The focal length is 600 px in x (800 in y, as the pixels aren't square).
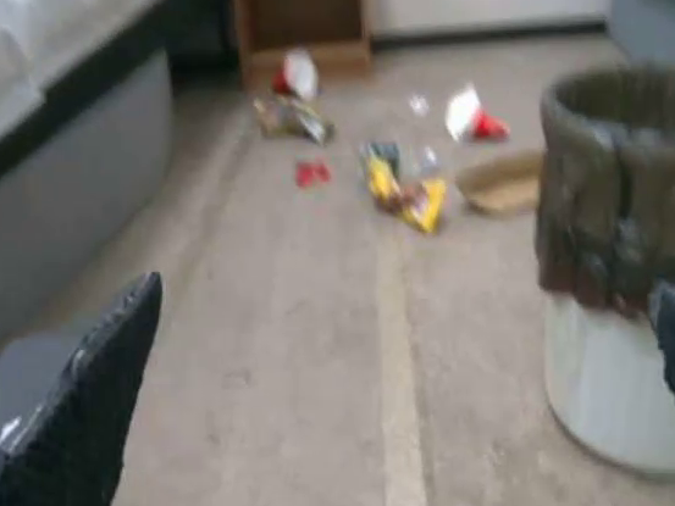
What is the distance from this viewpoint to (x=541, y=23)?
2009mm

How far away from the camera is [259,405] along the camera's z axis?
2.234ft

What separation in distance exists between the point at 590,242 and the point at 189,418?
1.436 feet

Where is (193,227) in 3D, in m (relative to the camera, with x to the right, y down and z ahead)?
(-0.259, -0.033, 1.080)

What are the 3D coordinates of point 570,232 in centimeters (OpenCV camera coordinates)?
(21.0, -1.3, 54.0)

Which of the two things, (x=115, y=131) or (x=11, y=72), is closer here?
(x=11, y=72)

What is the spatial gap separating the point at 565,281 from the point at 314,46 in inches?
58.20

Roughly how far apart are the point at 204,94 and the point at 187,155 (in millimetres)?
440

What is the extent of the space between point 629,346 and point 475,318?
28.3 centimetres

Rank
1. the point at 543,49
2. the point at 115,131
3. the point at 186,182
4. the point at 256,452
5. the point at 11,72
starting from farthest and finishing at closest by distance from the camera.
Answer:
the point at 543,49 → the point at 186,182 → the point at 115,131 → the point at 11,72 → the point at 256,452

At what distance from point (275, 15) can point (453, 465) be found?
1.514 meters

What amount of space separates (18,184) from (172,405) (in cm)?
36.1

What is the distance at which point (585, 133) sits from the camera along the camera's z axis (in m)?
0.499

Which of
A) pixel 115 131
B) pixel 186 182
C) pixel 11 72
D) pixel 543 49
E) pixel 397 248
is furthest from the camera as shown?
pixel 543 49

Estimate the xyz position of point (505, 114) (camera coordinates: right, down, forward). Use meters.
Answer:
(0.405, -0.249, 1.452)

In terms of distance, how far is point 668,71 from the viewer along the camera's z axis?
64.1cm

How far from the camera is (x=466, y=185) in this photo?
1037 millimetres

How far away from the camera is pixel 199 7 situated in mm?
1591

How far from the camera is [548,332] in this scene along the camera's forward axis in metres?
0.629

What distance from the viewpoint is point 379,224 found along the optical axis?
3.391ft

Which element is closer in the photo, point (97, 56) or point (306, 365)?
point (306, 365)

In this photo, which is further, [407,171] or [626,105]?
[407,171]

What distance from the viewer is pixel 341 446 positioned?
0.626m
